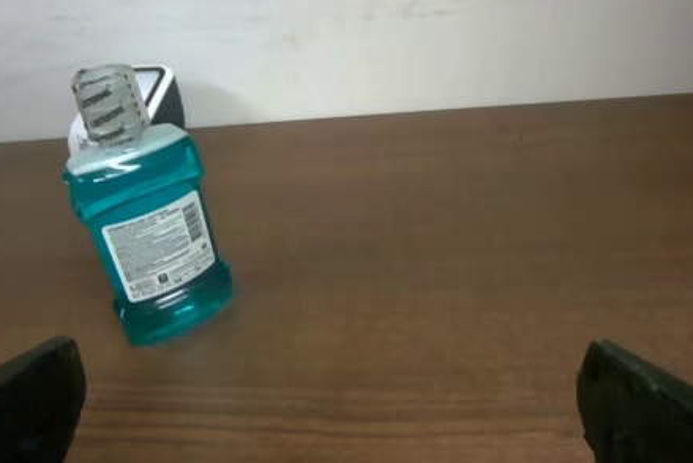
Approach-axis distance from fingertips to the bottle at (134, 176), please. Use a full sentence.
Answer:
The approach-axis offset between the TCP and the bottle at (134, 176) is 182 mm.
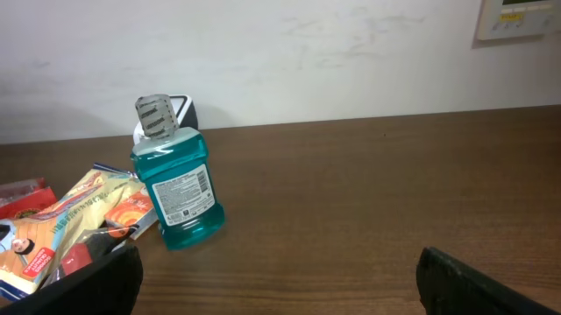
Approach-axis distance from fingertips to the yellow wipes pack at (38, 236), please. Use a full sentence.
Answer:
The approach-axis offset between the TCP and the yellow wipes pack at (38, 236) is 170 mm.
